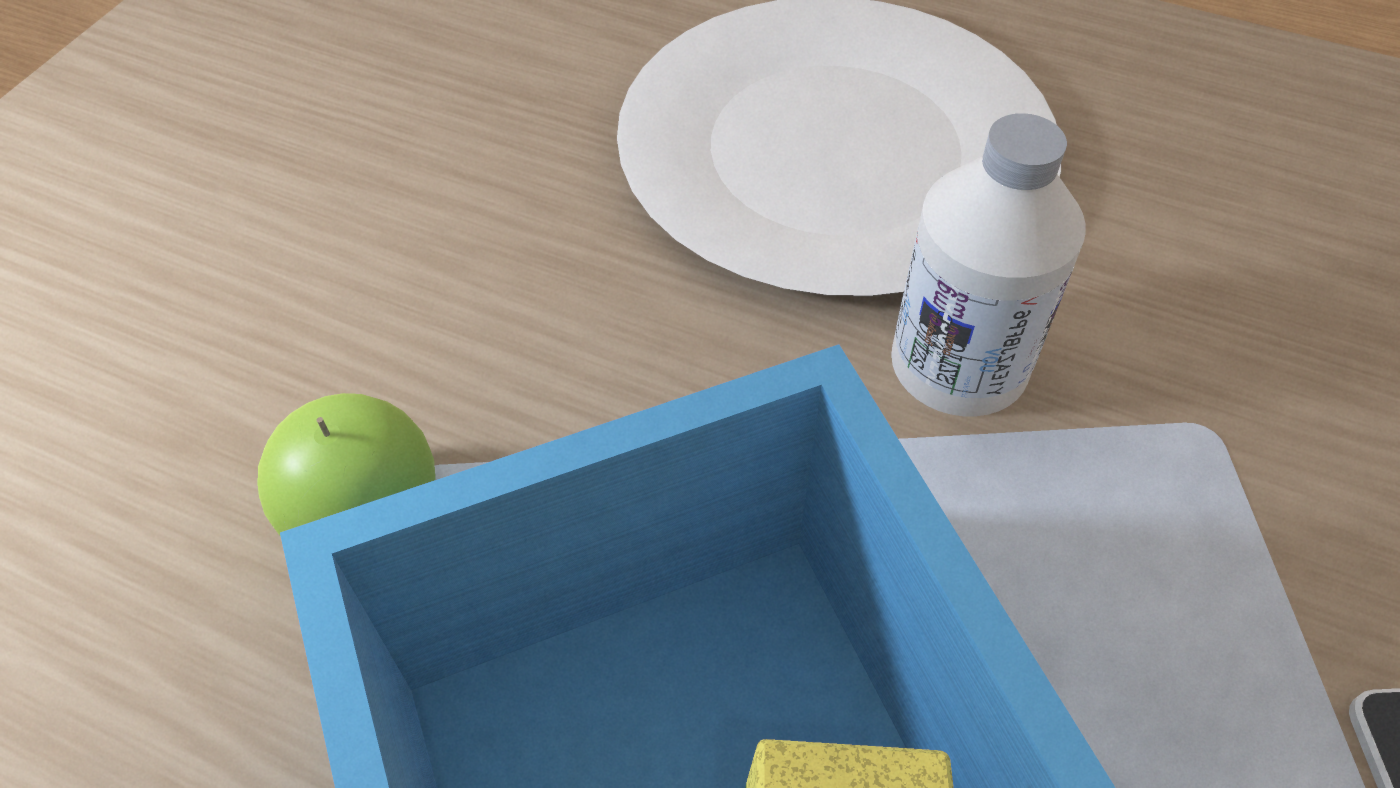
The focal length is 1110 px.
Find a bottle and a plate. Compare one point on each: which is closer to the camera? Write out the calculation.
Bottle: pixel (988, 271), depth ≈ 44.9 cm
Plate: pixel (812, 136), depth ≈ 63.8 cm
Depths: 44.9 < 63.8
Closer: bottle
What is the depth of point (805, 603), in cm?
46.7
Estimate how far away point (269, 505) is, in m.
0.445
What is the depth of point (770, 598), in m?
0.469
